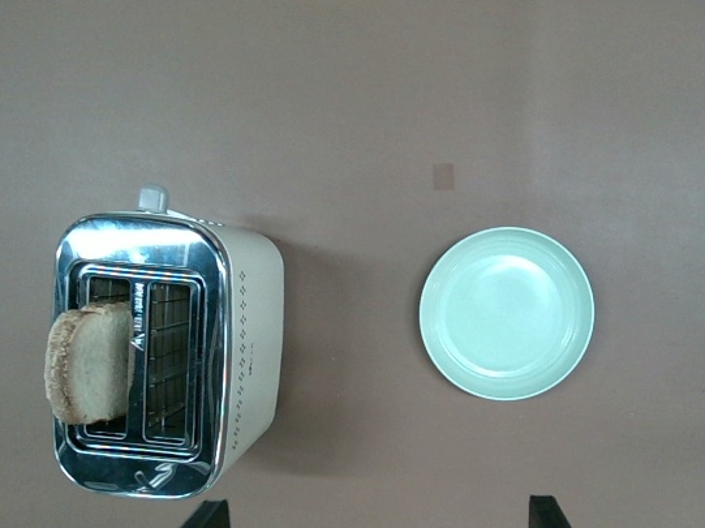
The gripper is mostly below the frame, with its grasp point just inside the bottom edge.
camera to the toaster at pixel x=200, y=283 distance pls 42.2 centimetres, roughly.
Is the toaster leftwards compared to the claw? Reply YES or NO. YES
Looking at this wrist-camera photo, should the end effector go up or down to be pointed right at the toaster? The answer is up.
